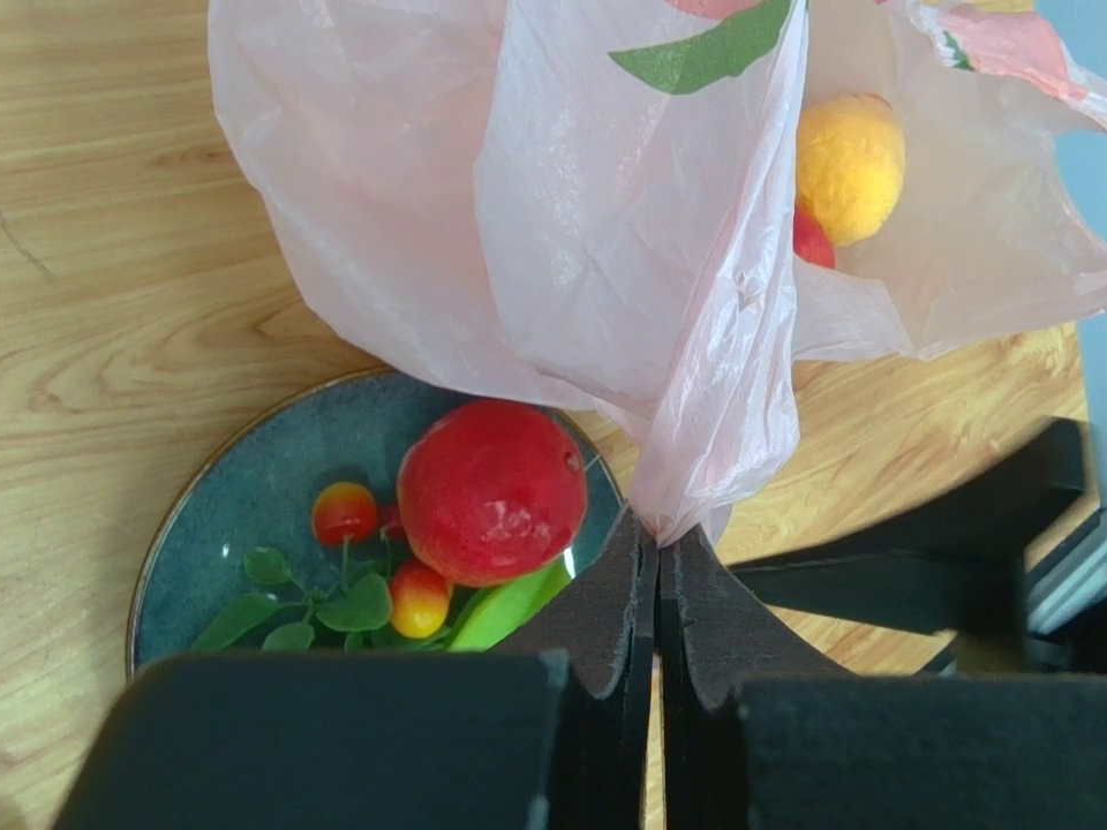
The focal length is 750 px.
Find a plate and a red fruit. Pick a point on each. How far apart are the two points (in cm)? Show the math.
Plate: at (337, 434), depth ≈ 30.3 cm
Red fruit: at (491, 480), depth ≈ 27.7 cm
Gap in the image plane ≈ 7.1 cm
Depth gap = 30.3 - 27.7 = 2.6 cm
Total distance = sqrt(gap in the image plane^2 + depth gap^2) = sqrt(7.1^2 + 2.6^2) = 7.6 cm
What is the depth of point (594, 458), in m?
0.37
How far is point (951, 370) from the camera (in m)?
0.57
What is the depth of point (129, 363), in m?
0.28
